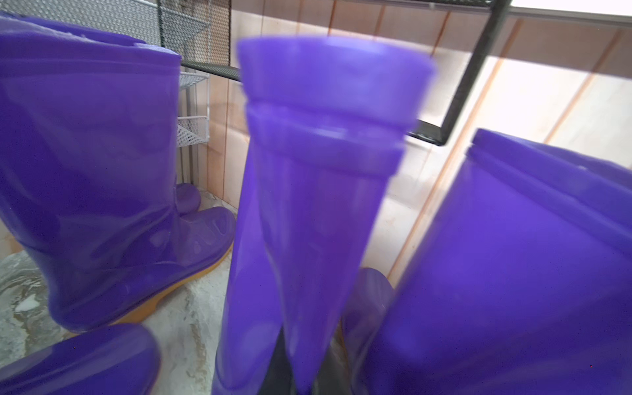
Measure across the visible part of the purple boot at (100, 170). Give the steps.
Real span ≈ 26.8 cm
Edges: (53, 30), (149, 313)
Span in pixels = sqrt((149 - 53)^2 + (313 - 30)^2) = 299 px
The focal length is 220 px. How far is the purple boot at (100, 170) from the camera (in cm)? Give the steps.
Depth = focal length * real span / span in pixels = 220 * 26.8 / 299 = 19.7 cm
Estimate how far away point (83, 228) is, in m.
0.192
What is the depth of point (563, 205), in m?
0.102
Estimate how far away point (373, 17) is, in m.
0.287
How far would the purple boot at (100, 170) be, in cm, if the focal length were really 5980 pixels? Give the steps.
Depth = focal length * real span / span in pixels = 5980 * 26.8 / 299 = 536.0 cm
